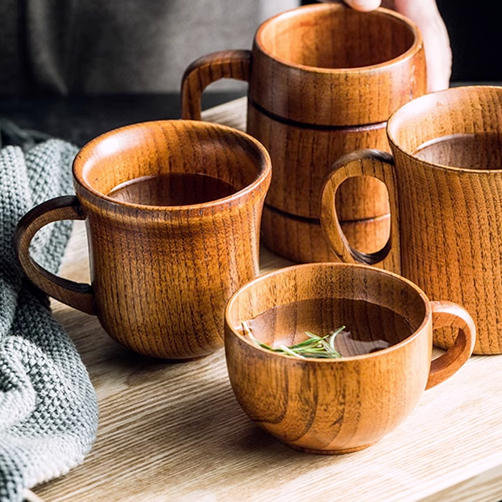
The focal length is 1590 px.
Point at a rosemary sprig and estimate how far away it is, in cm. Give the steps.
Position in the image: (302, 347)
Edges: (245, 335), (339, 352)
Apparent size = sqrt((339 - 245)^2 + (352 - 335)^2) = 96 px
Actual size ≈ 3.9 cm
Distance from the camera = focal length * actual size / apparent size = 1590 * 3.9 / 96 = 64.6 cm
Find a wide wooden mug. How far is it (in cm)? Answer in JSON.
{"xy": [474, 205], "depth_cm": 67.0}
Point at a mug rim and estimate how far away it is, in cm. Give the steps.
Position in the image: (330, 359)
Edges: (225, 311), (431, 313)
Apparent size = sqrt((431 - 225)^2 + (313 - 311)^2) = 206 px
Actual size ≈ 8.2 cm
Distance from the camera = focal length * actual size / apparent size = 1590 * 8.2 / 206 = 63.3 cm
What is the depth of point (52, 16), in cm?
109.7
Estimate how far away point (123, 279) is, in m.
0.675
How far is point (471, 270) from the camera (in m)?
0.686
